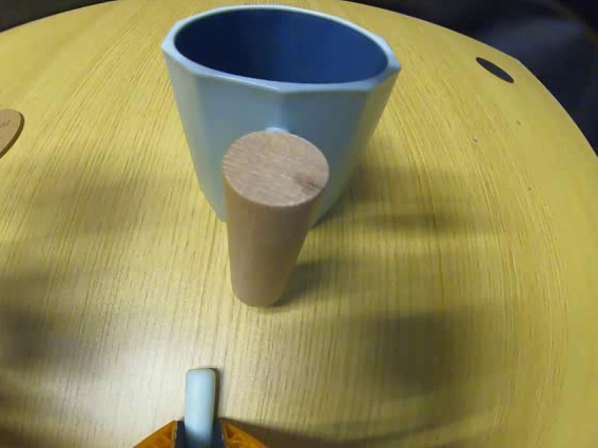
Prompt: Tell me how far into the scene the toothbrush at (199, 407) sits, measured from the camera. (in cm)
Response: 11.6

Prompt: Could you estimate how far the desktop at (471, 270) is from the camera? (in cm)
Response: 18.1

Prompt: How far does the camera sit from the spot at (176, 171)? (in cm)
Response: 18.4

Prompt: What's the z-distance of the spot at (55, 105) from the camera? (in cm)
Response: 20.8

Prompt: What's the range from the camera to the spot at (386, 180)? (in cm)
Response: 20.1

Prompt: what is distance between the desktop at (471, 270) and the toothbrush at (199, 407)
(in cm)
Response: 16.7

